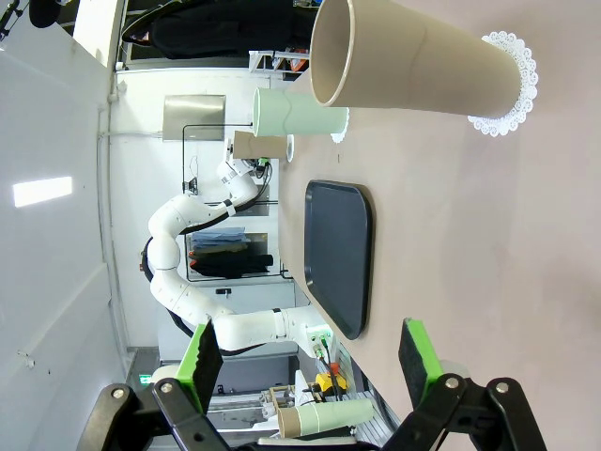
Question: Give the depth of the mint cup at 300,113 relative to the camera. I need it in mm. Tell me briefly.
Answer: The mint cup at 300,113 appears at a camera distance of 551 millimeters.

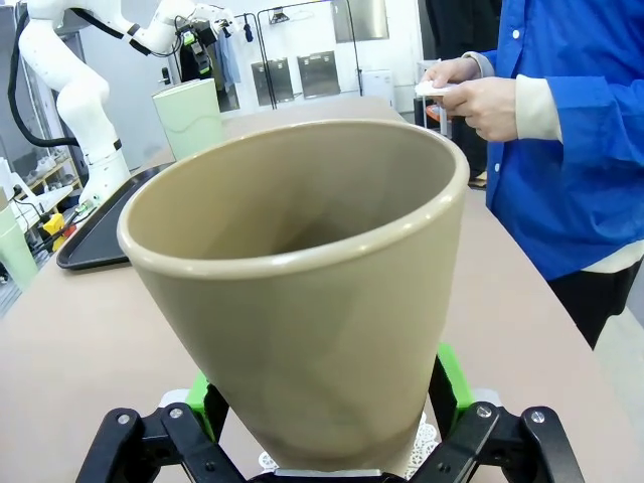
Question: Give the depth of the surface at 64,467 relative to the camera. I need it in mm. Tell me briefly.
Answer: The surface at 64,467 appears at a camera distance of 169 millimeters.

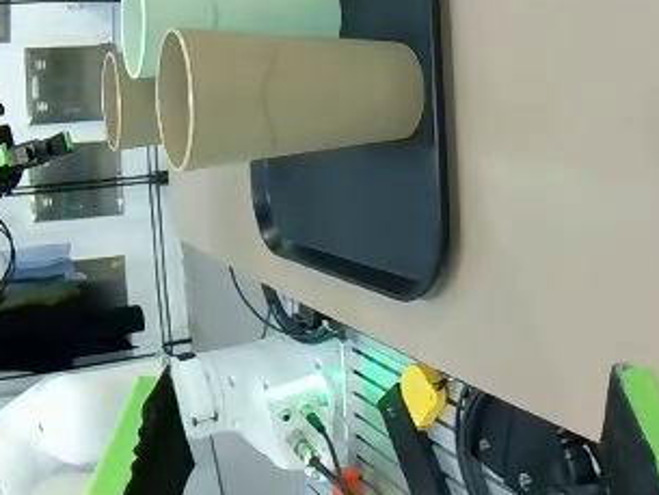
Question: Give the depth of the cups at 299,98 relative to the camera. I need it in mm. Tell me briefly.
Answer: The cups at 299,98 appears at a camera distance of 451 millimeters.

